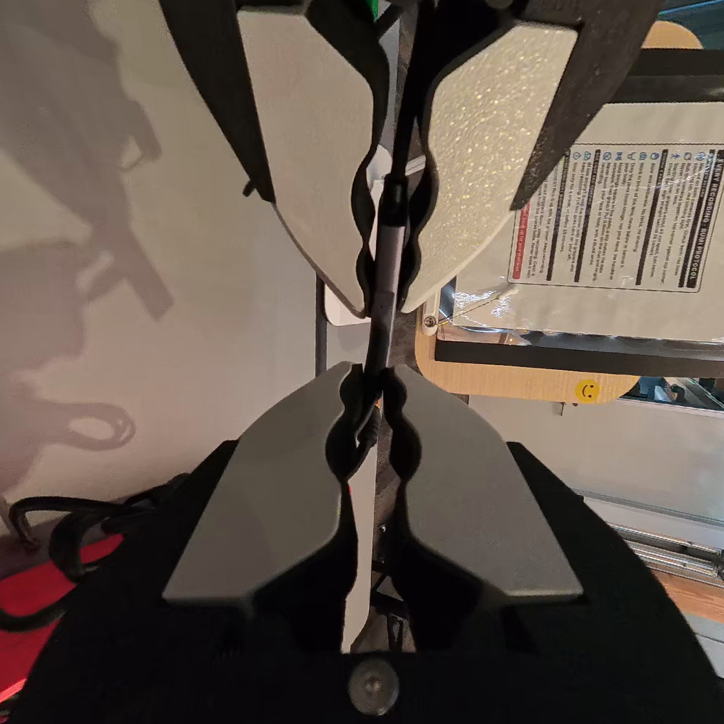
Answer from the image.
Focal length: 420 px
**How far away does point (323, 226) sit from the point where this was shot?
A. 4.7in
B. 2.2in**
A

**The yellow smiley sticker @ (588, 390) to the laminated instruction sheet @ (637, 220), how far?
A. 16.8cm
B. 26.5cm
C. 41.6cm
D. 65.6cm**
A

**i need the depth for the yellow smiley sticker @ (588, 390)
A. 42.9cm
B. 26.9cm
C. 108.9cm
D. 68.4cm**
A

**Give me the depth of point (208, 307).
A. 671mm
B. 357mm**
B

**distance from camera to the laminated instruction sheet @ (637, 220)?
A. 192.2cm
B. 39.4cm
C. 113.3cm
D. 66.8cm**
B

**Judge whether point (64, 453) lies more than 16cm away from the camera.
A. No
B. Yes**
B

